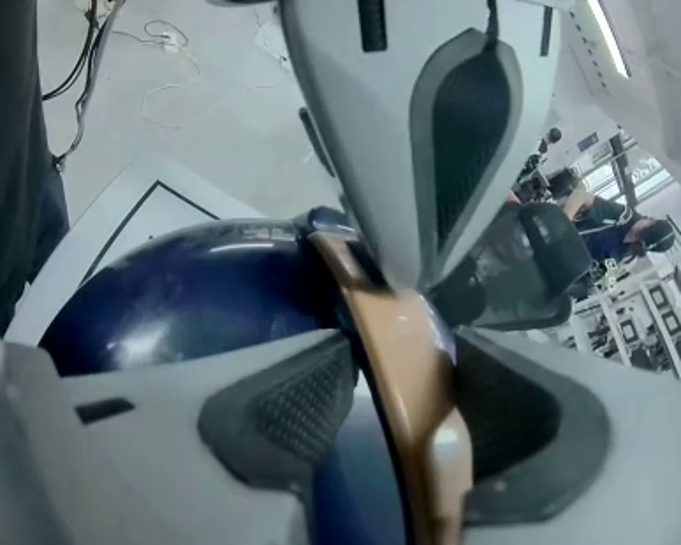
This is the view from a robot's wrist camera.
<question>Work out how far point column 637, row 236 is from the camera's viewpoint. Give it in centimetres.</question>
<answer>About 85.2 centimetres.</answer>
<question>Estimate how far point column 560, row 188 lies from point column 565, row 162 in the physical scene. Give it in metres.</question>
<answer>About 0.630 metres.</answer>
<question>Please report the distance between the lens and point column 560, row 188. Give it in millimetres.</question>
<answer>About 4053 millimetres.</answer>
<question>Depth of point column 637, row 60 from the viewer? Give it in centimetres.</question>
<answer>About 102.0 centimetres.</answer>
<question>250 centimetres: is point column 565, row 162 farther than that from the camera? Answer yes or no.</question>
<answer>Yes.</answer>
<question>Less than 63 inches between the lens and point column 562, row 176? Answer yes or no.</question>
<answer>No.</answer>
